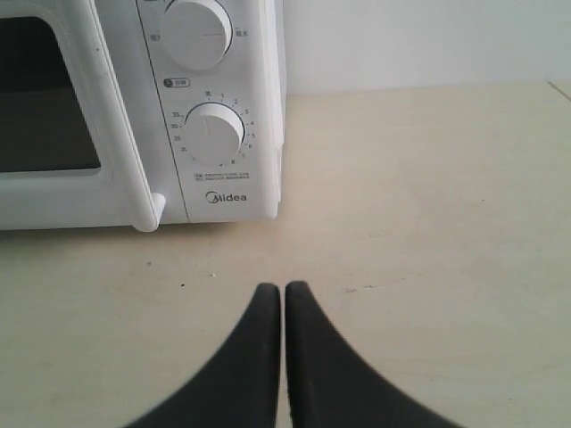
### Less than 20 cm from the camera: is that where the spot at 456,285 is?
No.

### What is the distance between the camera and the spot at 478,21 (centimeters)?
Close to 59.8 cm.

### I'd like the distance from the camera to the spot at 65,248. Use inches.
16.1 in or so.

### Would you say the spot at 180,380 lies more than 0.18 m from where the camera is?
Yes.

